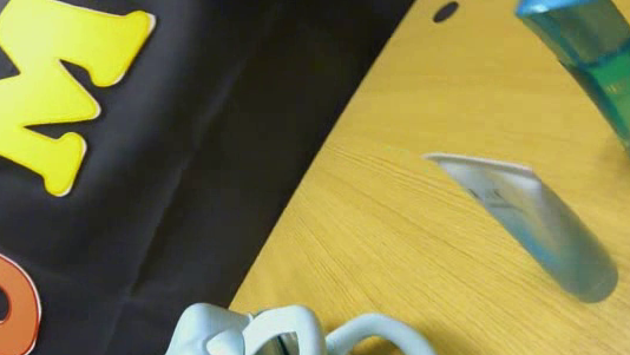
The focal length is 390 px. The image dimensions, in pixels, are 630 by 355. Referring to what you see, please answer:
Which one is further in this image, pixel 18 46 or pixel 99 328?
pixel 99 328

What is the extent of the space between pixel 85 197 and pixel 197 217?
18.8cm

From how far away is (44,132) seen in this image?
47.4 centimetres

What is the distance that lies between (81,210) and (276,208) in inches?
12.51

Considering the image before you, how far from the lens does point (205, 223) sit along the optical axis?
22.30 inches

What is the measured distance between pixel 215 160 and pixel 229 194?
63 millimetres

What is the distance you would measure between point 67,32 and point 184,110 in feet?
0.841

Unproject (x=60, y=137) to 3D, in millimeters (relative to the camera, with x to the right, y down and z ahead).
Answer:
(-384, -94, 483)

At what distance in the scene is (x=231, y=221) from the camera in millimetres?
577

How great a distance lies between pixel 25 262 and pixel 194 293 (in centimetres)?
32.3

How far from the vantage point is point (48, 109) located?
0.470 metres

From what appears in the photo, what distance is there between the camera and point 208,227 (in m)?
0.569

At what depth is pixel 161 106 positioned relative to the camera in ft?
1.691

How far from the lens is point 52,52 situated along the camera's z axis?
0.454m

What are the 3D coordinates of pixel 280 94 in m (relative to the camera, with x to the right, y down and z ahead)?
(-0.051, -0.145, 0.561)

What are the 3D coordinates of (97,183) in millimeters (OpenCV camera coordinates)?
(-332, -6, 510)

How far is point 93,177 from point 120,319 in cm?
29.2

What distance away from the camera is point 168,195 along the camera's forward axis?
54.3 cm

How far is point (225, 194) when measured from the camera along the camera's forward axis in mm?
568
